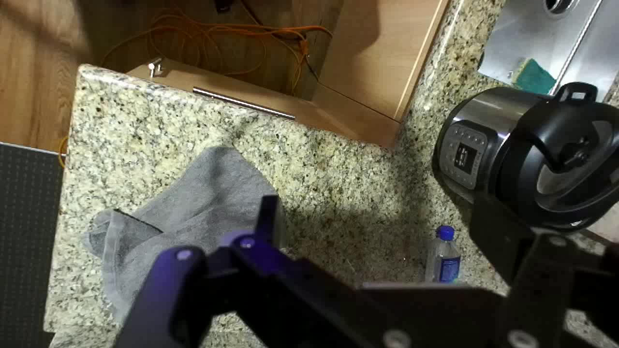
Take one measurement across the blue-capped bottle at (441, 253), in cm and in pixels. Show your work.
Actual span: about 7.1 cm
Endpoints: (428, 252), (460, 255)
Apparent span = sqrt((460 - 428)^2 + (255 - 252)^2) = 32 px
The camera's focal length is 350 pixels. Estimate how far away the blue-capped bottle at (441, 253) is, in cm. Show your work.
Distance = focal length * actual span / apparent span = 350 * 7.1 / 32 = 77.7 cm
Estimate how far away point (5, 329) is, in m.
1.52
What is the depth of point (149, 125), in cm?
57.6
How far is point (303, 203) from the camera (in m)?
0.70
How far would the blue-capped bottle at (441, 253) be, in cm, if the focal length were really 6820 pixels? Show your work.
Distance = focal length * actual span / apparent span = 6820 * 7.1 / 32 = 1513.2 cm
